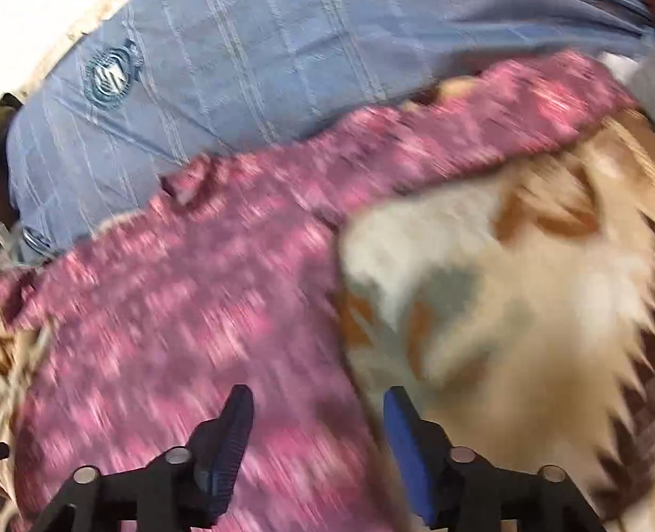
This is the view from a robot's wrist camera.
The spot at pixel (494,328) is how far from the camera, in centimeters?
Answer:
Around 16.6 cm
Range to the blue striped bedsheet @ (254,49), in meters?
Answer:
Around 0.370 m
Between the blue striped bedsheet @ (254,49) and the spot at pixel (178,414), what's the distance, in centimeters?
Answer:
Around 44.2 cm
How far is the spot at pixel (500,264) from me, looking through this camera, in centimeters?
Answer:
Around 19.0 cm
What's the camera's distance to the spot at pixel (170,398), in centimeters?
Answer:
Around 21.4 cm
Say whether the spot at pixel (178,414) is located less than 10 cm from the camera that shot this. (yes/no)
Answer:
No
